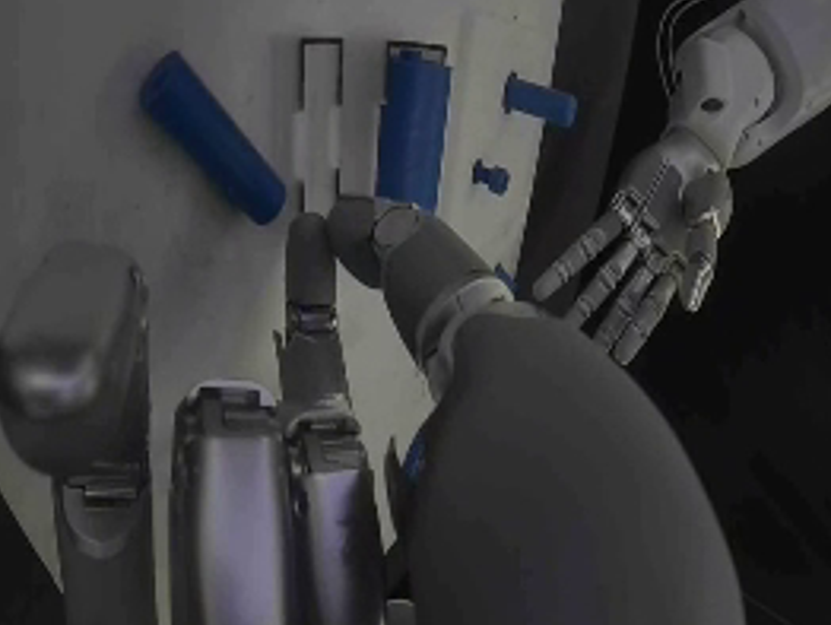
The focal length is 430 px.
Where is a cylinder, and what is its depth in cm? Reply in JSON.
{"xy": [214, 134], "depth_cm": 10.6}
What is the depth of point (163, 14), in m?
0.09
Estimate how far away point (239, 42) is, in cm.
11.4
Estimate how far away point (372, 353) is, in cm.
23.2
